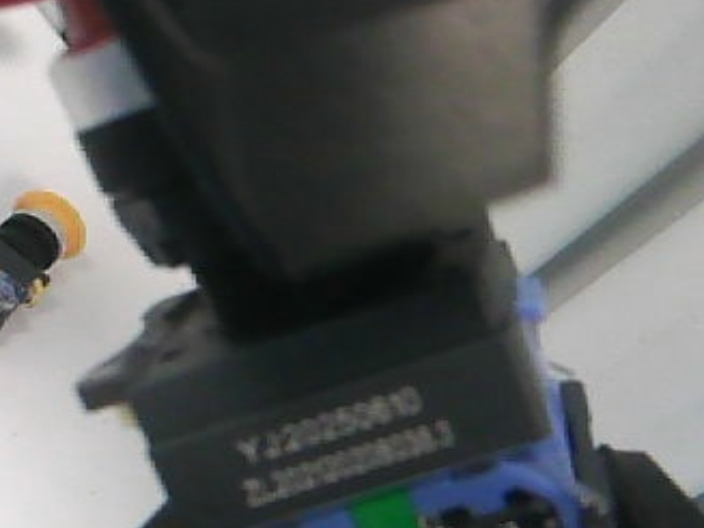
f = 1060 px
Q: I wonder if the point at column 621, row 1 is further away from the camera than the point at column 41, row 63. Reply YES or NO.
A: NO
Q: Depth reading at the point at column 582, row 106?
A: It's 17.6 in away.
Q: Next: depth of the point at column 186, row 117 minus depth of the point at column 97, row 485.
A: Approximately -16.1 in.
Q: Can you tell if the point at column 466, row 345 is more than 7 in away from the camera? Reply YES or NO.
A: NO
